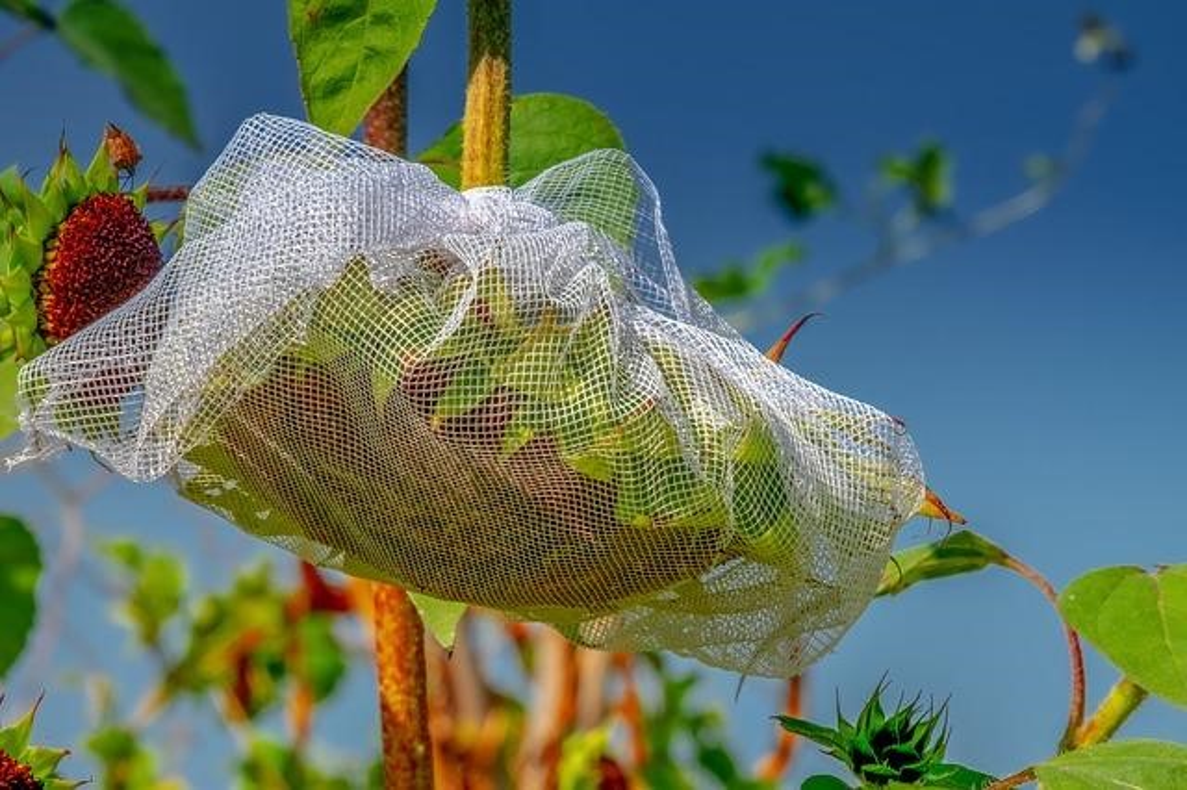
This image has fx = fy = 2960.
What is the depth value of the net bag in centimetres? Somewhere near 85.0 centimetres.
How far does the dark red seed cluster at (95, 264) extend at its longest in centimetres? Roughly 5.1 centimetres at its longest.
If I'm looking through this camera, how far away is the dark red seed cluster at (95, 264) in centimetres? The depth is 95.4 centimetres.
